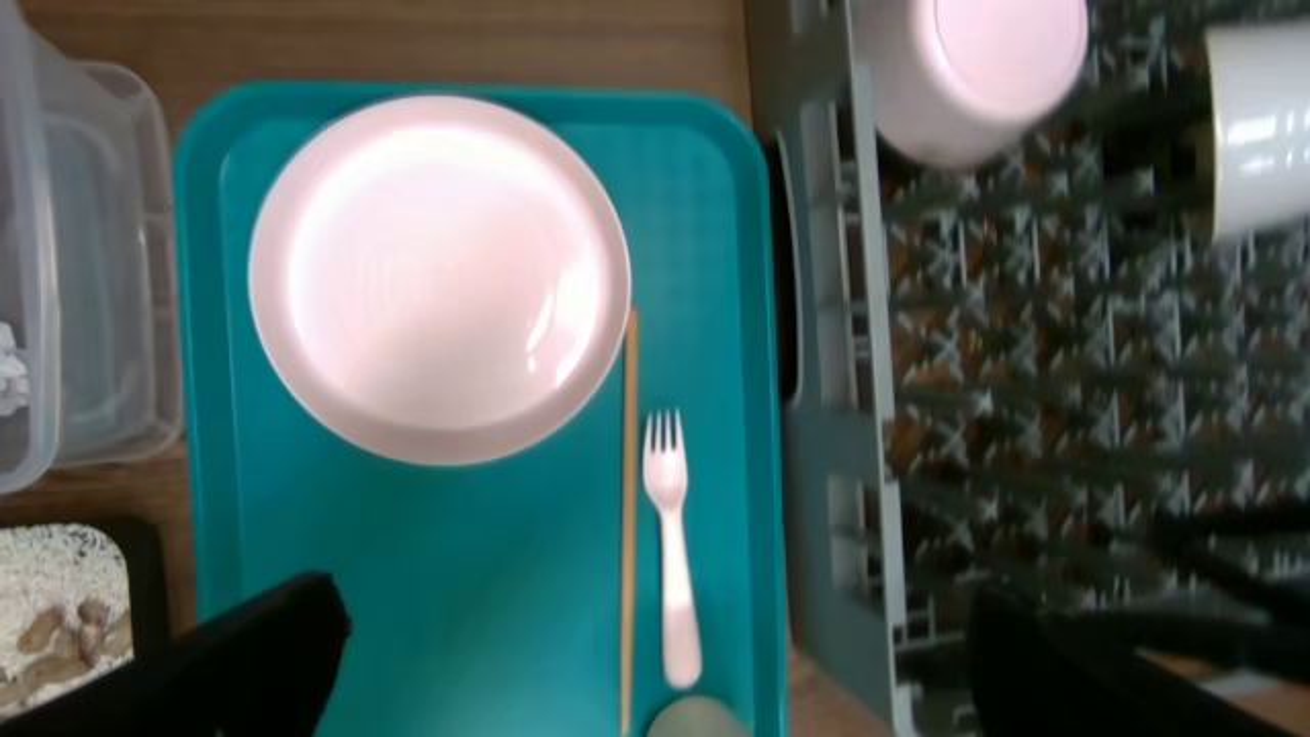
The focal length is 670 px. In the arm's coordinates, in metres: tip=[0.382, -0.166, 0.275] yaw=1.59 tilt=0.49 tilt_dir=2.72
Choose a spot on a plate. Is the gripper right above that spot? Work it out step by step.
Plate: at (443, 277)
Where the gripper would land: (543, 427)
Error right in the picture ~ -0.052 m
Error up in the picture ~ 0.079 m
Picture right, in the arm's axes = (cos(yaw), sin(yaw)) = (cos(1.59), sin(1.59)) = (-0.019, 1.000)
Picture up, in the arm's axes = (-sin(yaw), cos(yaw)) = (-1.000, -0.019)
Move = error right * picture right + error up * picture up = -0.052 * (-0.019, 1.000) + 0.079 * (-1.000, -0.019) = (-0.078, -0.054) m
Goal = tip + move = (0.382, -0.166) + (-0.078, -0.054) = (0.304, -0.220) m
Length of the move = sqrt((-0.078)**2 + (-0.054)**2) = 0.095 m
Lined up (within 0.02 m)? 0.095 >= 0.02, so no
